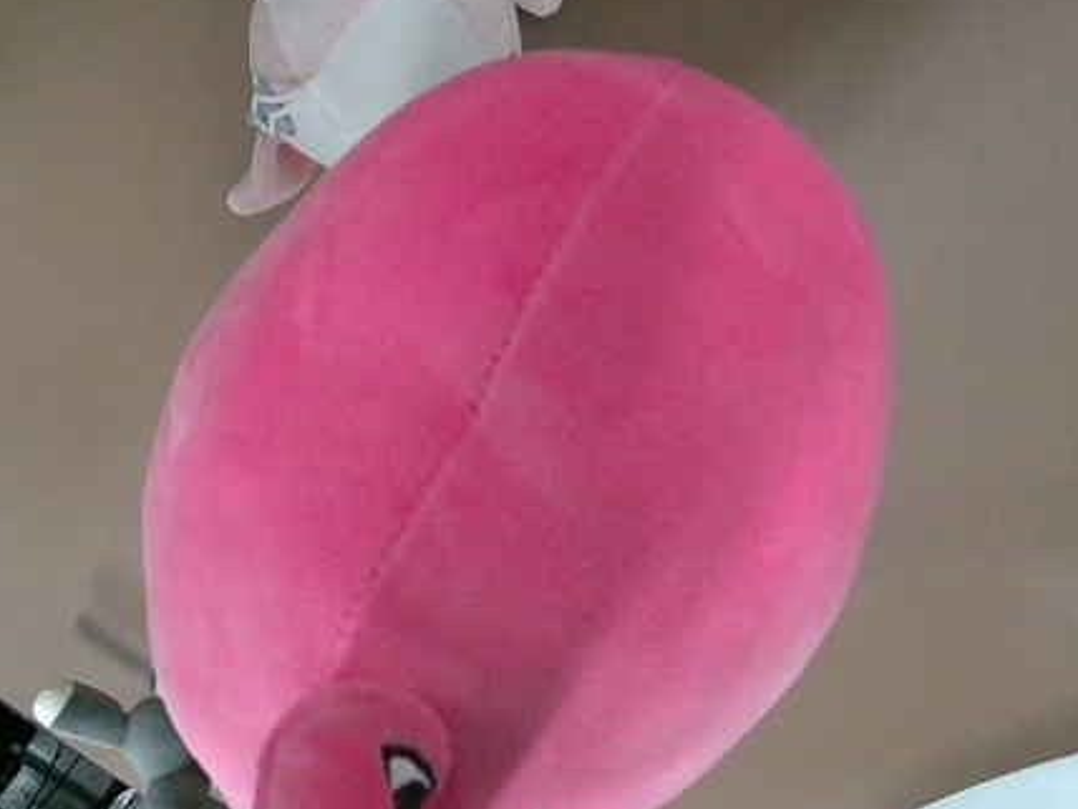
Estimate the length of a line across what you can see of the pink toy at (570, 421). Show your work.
Real size ≈ 14.7 cm
Edges: (205, 763), (833, 177)
Size in the image = sqrt((833 - 205)^2 + (763 - 177)^2) = 859 px
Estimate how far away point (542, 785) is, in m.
0.141
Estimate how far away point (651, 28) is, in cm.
41.4
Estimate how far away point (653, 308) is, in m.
0.146
